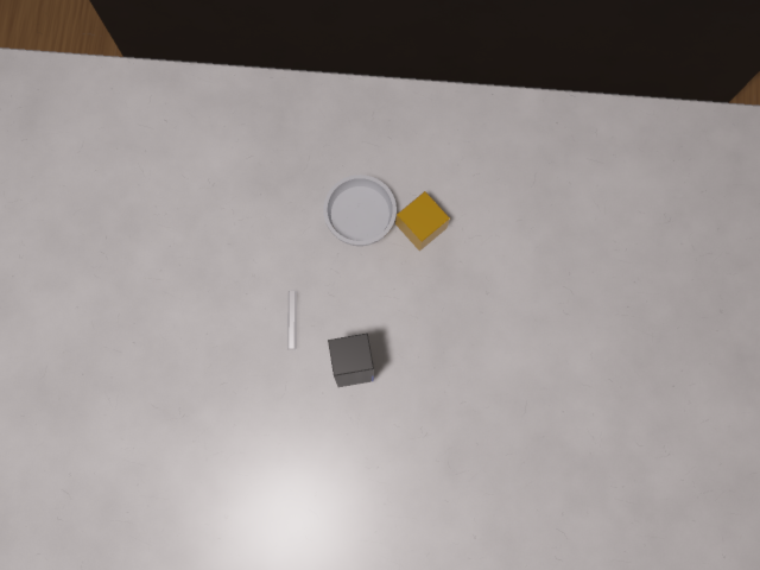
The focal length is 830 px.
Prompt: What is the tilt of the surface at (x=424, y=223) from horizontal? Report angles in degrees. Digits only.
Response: 0

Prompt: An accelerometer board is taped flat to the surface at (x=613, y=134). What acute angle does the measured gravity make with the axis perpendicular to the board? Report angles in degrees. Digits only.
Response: 0

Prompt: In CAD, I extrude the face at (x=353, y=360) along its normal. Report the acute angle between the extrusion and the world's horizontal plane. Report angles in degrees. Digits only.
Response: 90

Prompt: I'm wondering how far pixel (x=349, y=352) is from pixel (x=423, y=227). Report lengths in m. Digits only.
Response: 0.13

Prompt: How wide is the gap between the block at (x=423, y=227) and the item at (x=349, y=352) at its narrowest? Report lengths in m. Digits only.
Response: 0.09

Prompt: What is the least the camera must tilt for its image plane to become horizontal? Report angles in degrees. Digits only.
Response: 12

